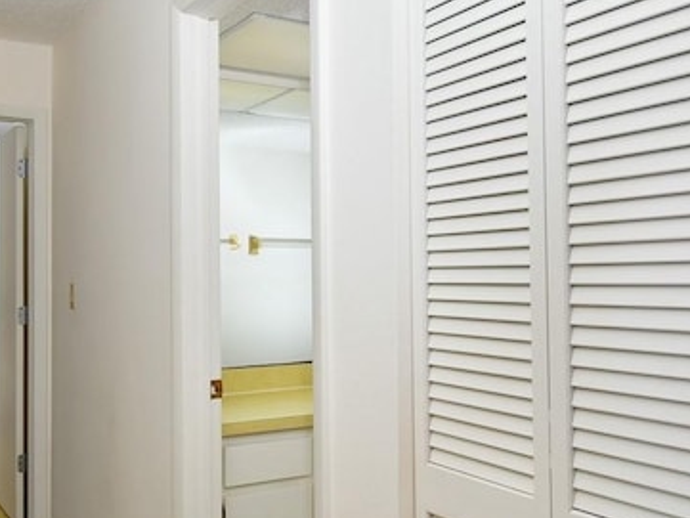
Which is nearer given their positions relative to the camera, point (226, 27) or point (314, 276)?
point (314, 276)

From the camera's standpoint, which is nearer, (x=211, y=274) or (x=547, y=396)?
(x=547, y=396)

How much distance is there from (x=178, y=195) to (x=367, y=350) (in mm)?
971

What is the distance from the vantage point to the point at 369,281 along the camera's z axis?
4.91 feet

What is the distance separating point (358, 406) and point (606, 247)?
64 cm

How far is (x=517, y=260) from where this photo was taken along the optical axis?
121cm

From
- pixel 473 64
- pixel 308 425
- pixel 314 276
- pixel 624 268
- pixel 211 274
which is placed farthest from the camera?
pixel 308 425

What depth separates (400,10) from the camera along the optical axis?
141 cm

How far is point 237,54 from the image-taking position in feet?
9.46

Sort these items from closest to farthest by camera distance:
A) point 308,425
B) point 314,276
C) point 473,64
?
point 473,64 < point 314,276 < point 308,425

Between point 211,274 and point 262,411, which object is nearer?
point 211,274

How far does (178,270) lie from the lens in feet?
7.28

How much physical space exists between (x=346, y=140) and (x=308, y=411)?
150 centimetres

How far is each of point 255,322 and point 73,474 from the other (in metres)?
1.04

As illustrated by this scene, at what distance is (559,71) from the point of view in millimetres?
1137

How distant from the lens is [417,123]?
54.7 inches

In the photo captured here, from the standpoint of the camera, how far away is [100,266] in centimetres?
295

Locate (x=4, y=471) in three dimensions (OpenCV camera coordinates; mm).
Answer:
(-1800, 1125, 3912)

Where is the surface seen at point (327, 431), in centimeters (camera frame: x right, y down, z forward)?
(-4, 36, 161)

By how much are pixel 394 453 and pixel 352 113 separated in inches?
26.0

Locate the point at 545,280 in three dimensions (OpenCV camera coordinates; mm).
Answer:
(291, 30, 1157)

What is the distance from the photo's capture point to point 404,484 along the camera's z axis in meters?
1.41

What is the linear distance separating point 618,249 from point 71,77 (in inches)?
114
